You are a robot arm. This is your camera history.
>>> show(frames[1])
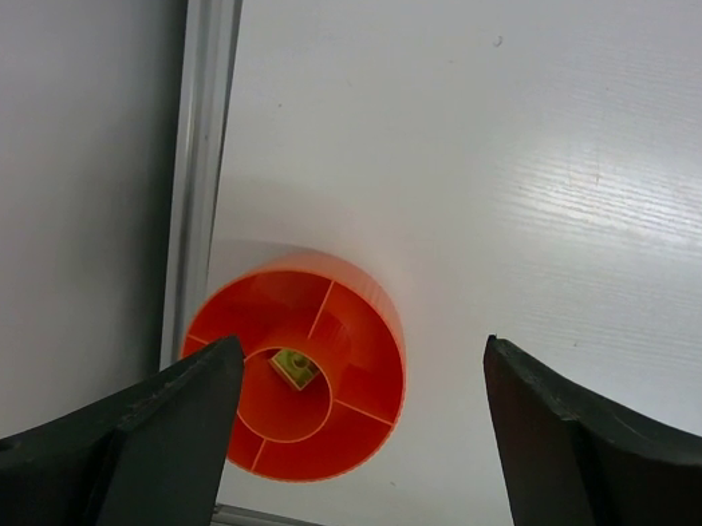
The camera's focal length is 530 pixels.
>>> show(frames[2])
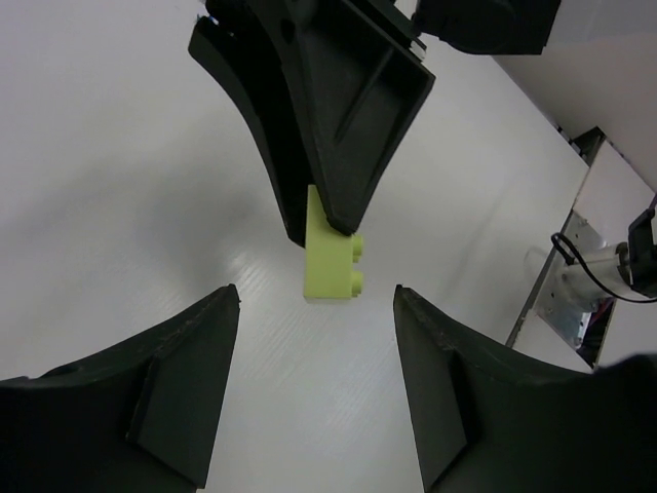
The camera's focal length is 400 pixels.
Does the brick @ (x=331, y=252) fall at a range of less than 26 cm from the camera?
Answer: yep
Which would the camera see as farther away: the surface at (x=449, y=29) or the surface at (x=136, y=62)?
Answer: the surface at (x=136, y=62)
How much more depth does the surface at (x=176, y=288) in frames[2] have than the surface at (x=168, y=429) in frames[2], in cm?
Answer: 27.3 cm
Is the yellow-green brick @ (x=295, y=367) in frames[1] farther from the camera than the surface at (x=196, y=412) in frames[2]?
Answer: yep
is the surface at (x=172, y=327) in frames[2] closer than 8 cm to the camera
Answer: nope
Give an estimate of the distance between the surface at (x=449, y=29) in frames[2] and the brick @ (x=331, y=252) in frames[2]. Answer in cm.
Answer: 15.3 cm
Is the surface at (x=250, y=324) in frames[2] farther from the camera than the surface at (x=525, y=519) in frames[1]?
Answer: yep
